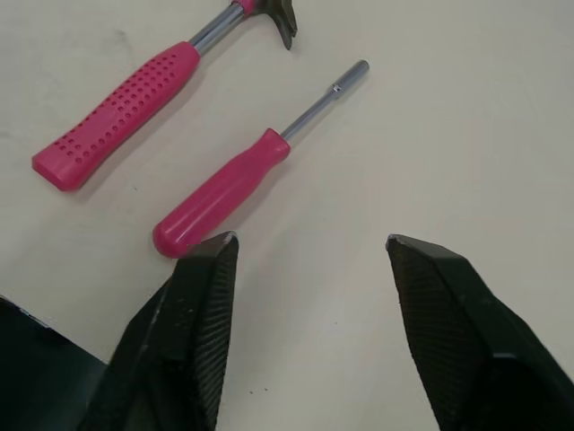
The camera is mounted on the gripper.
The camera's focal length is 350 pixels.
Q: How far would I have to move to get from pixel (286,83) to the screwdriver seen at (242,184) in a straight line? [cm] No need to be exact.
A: Looks like 7 centimetres.
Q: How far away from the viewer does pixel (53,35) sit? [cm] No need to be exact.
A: Pixel (53,35) sits about 18 centimetres away.
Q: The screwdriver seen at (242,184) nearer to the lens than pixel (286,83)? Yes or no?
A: yes
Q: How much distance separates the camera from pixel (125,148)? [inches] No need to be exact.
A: The depth is 7 inches.
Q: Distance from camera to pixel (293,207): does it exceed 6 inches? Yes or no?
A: yes
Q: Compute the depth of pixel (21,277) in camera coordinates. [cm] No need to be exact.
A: It's about 15 centimetres away.
